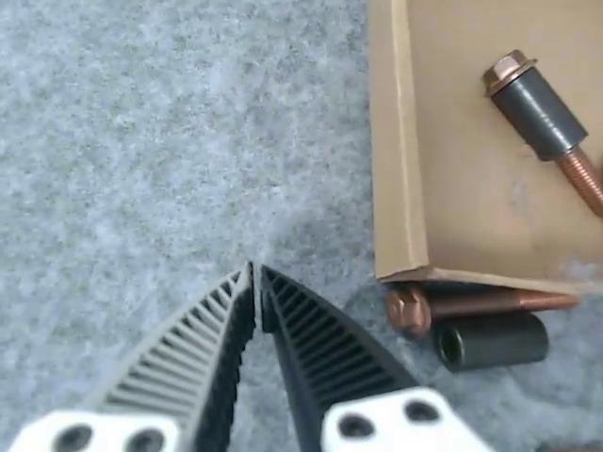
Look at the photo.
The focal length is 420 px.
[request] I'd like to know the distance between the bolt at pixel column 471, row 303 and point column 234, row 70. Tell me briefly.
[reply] ~129 mm
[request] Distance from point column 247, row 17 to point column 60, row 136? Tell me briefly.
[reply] Close to 89 mm.
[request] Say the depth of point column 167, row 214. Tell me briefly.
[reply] 160 mm from the camera.
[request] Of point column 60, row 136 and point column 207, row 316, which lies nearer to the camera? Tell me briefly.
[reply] Point column 207, row 316, it seems.
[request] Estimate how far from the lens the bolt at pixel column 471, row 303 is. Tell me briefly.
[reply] Around 152 mm.
